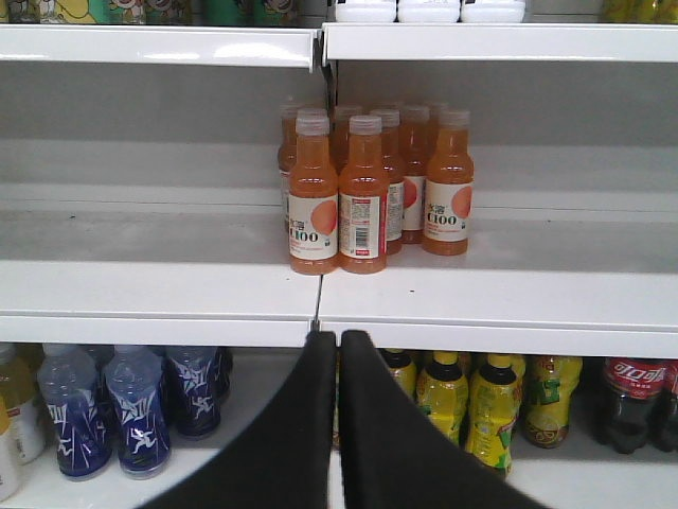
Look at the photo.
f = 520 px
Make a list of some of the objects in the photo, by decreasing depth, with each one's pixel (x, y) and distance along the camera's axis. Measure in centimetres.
- blue plastic bottle: [197, 415], 79.3 cm
- dark cola bottle: [664, 419], 76.6 cm
- yellow plastic bottle: [552, 381], 74.5 cm
- dark cola bottle: [631, 387], 73.8 cm
- orange juice bottle: [413, 150], 72.7 cm
- yellow plastic bottle: [20, 396], 71.9 cm
- orange juice bottle: [450, 170], 69.2 cm
- blue plastic bottle: [134, 375], 68.9 cm
- blue plastic bottle: [67, 376], 68.4 cm
- yellow plastic bottle: [442, 387], 67.7 cm
- orange juice bottle: [393, 164], 67.4 cm
- yellow plastic bottle: [494, 393], 67.0 cm
- orange juice bottle: [339, 136], 65.7 cm
- orange juice bottle: [363, 182], 63.5 cm
- orange juice bottle: [313, 180], 63.1 cm

